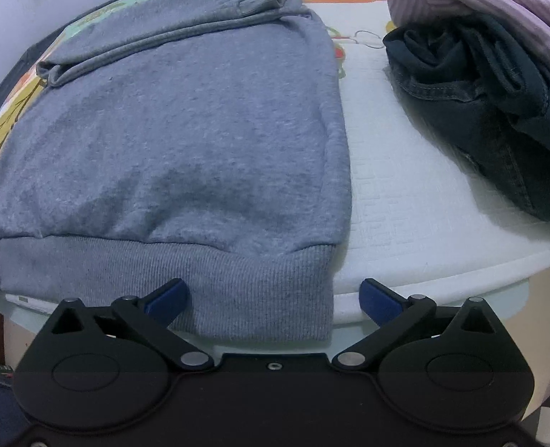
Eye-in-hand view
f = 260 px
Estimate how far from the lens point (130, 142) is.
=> approx. 21.4 cm
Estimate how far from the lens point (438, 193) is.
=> approx. 18.1 cm
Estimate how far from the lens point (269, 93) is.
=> approx. 22.6 cm
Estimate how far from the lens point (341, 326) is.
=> approx. 16.1 cm
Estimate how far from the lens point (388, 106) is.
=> approx. 21.9 cm
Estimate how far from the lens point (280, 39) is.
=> approx. 26.6 cm
